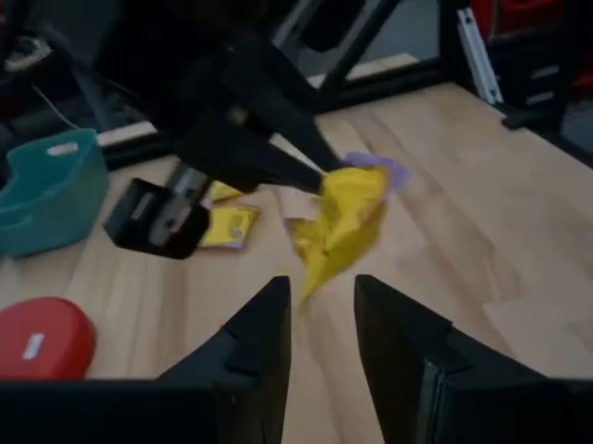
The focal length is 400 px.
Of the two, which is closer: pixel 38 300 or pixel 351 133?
pixel 38 300

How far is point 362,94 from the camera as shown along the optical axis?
66.7 cm

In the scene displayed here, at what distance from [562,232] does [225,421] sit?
42.2 centimetres

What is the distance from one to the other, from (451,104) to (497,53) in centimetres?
14.4

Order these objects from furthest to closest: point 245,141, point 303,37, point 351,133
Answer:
1. point 351,133
2. point 303,37
3. point 245,141

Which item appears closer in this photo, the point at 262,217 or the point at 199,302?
the point at 199,302

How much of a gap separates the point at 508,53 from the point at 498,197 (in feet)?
1.209

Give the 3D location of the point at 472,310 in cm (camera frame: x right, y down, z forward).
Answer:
(14.2, 7.2, 32.8)

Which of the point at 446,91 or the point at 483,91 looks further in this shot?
the point at 446,91

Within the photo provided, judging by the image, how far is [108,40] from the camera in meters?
0.158

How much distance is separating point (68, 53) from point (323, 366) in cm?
26.3

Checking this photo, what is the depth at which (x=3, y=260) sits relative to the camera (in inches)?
20.09

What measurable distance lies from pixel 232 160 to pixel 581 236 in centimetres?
34.4

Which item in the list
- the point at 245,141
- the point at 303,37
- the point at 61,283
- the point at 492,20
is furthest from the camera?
the point at 492,20

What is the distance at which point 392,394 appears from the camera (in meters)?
0.078

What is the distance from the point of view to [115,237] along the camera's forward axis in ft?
0.645

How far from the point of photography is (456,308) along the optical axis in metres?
0.332

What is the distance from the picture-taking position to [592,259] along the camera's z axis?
1.135 feet

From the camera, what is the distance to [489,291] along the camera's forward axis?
0.339 meters

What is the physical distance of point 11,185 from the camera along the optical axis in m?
0.575

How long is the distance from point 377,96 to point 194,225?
1.712 feet

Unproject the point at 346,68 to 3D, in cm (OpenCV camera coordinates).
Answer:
(7.8, -24.3, 63.6)

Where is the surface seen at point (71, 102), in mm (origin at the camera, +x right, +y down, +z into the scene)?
(-1556, -822, 2686)
